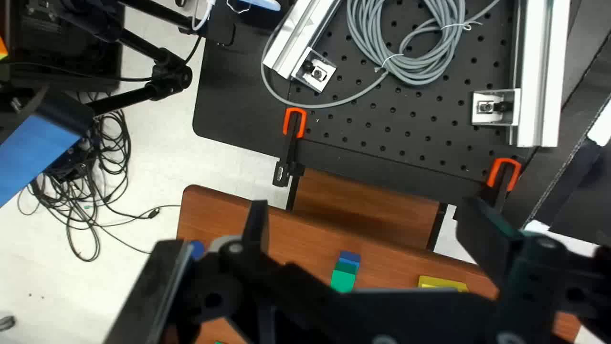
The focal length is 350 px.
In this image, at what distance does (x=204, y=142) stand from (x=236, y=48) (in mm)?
1033

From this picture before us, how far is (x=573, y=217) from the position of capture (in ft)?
1.44

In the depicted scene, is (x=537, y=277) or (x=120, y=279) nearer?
(x=537, y=277)

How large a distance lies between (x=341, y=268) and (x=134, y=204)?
1423 millimetres

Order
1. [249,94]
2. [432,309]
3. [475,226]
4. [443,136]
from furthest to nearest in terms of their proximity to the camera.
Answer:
[249,94]
[443,136]
[475,226]
[432,309]

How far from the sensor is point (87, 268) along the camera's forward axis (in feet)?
5.83

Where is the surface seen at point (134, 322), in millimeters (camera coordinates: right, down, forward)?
(-40, 35, 83)

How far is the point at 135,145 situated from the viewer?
1572 millimetres

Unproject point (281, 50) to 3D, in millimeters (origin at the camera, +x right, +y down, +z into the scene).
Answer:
(-34, -164, 467)

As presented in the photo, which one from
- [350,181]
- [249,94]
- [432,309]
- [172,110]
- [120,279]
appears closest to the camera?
[432,309]

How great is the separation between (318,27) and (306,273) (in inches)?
16.42

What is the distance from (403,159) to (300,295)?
408 millimetres

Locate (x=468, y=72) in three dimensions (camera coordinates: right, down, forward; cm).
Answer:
(19.9, -12.4, 43.0)

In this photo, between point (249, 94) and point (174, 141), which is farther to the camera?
point (174, 141)

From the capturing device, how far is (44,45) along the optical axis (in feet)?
4.15

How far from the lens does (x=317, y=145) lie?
49.7 cm

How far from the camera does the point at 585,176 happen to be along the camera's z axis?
0.43 m

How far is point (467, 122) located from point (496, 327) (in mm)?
413

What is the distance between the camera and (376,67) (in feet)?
1.50

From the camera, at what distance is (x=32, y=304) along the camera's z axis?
75.56 inches

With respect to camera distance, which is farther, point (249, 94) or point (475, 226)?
point (249, 94)

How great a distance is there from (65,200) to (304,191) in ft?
4.11

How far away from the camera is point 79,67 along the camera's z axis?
4.535 feet
